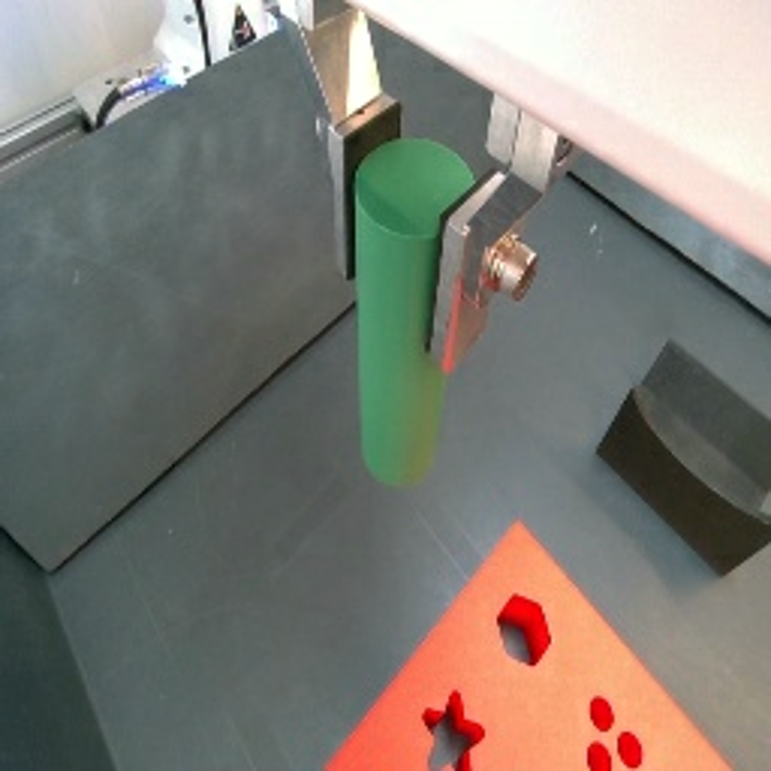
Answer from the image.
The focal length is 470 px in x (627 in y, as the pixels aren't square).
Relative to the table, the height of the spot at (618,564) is 0.0 inches.
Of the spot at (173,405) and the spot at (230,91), the spot at (173,405) is lower.
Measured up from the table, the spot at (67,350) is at 3.3 inches.
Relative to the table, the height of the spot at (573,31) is 13.5 inches.
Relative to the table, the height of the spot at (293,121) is 4.5 inches.
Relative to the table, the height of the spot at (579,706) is 2.0 inches.
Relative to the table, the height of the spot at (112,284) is 3.8 inches.
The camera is 14.8 inches above the table.
